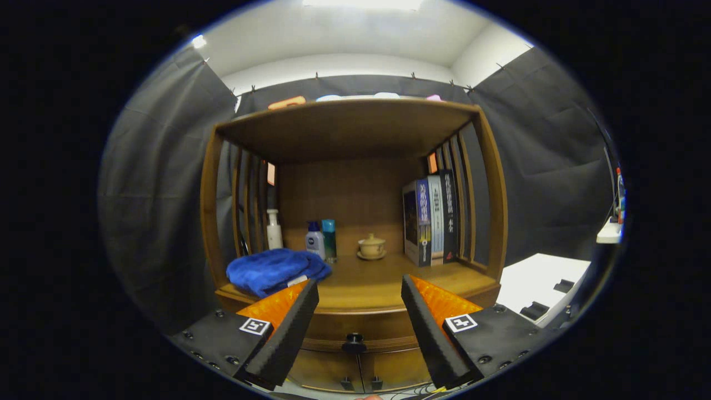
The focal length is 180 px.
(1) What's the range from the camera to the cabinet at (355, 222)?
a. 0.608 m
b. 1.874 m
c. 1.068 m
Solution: a
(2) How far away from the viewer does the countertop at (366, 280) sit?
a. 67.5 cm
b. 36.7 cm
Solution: b
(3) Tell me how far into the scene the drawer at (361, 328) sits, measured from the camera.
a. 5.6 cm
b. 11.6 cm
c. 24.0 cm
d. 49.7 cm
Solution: c
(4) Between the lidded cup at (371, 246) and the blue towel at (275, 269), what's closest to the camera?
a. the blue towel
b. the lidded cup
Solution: a
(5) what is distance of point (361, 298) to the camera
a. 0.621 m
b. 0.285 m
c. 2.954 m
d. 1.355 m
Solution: b
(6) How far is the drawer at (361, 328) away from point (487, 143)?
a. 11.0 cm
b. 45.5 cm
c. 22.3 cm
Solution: b
